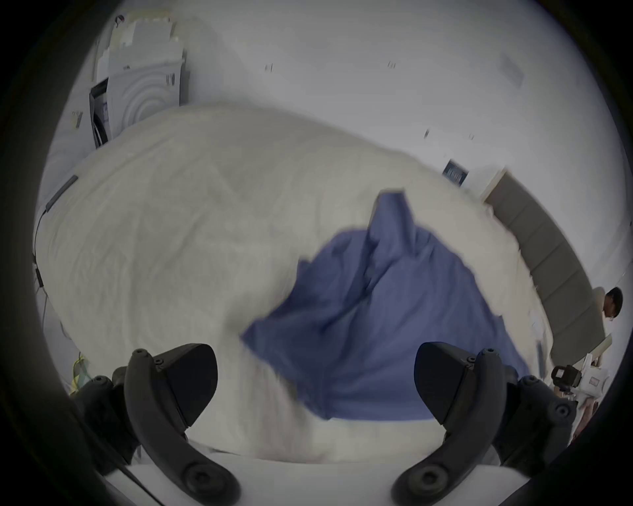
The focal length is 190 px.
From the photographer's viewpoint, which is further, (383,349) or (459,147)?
(459,147)

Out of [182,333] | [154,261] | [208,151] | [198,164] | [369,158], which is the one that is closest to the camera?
[182,333]

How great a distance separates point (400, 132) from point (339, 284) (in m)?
1.044

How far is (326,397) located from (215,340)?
0.454 ft

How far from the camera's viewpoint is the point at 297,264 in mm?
268

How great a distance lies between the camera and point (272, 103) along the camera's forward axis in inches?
33.36

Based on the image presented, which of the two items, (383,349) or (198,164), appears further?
(198,164)

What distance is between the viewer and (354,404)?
0.167 metres

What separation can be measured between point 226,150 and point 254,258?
1.203 feet

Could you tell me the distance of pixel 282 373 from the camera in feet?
0.572

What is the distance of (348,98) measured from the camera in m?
0.778

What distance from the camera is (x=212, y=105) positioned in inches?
30.28

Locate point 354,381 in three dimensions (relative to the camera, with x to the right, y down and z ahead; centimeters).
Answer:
(4.5, 15.3, 18.7)

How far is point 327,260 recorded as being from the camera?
0.283 meters

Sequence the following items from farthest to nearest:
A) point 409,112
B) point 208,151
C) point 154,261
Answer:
1. point 409,112
2. point 208,151
3. point 154,261

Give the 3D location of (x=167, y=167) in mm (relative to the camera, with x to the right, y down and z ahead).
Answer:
(-351, -203, 317)

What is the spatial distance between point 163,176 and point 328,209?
376 millimetres

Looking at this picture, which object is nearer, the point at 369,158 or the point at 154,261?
the point at 154,261

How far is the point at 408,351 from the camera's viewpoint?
0.233m

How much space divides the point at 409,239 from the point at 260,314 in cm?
32.5

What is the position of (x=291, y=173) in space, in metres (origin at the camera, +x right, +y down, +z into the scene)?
(-0.061, -0.190, 0.414)

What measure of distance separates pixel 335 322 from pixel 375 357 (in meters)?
0.073

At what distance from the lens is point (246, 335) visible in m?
0.185
